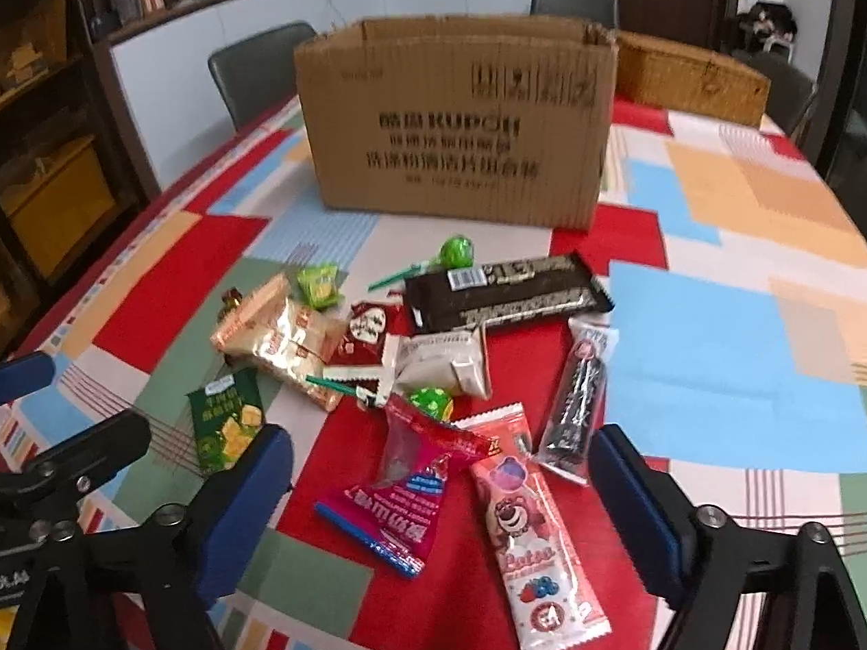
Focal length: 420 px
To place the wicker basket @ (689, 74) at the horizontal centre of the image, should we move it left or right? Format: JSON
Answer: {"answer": "left"}
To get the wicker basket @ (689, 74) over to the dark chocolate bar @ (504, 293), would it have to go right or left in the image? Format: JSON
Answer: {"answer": "left"}
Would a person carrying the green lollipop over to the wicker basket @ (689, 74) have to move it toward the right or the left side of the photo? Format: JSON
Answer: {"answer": "right"}
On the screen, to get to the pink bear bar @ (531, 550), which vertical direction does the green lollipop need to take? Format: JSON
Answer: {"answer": "down"}
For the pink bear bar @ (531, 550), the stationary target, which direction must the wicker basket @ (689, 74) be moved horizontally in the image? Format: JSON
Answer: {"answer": "left"}
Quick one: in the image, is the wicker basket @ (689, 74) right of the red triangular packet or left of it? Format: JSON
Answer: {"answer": "right"}
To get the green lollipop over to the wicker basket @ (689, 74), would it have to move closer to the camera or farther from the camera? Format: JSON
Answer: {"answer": "farther"}
